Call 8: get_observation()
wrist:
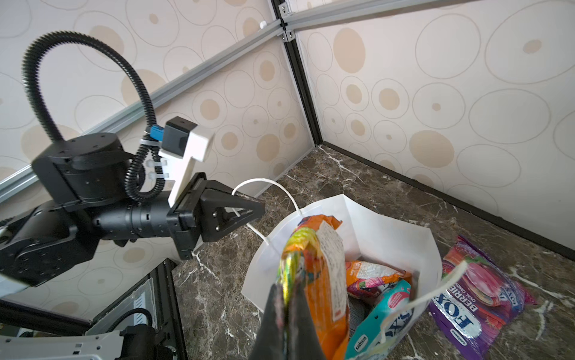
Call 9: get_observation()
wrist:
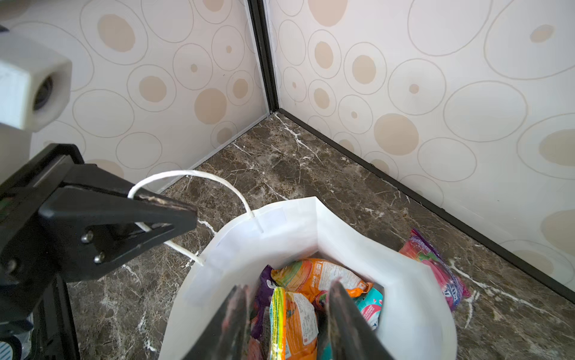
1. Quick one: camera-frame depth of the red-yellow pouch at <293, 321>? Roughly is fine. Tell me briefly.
It's 21 cm away.
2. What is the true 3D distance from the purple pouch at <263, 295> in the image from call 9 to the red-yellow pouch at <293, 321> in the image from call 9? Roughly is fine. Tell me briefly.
Approximately 8 cm.
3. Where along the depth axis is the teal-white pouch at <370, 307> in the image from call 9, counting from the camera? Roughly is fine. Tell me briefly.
Roughly 26 cm.
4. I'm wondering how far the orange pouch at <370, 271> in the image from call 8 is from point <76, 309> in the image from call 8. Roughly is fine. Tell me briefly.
It's about 87 cm.
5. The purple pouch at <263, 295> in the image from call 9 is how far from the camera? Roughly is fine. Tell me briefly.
About 28 cm.
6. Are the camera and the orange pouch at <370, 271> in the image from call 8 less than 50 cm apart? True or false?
True.
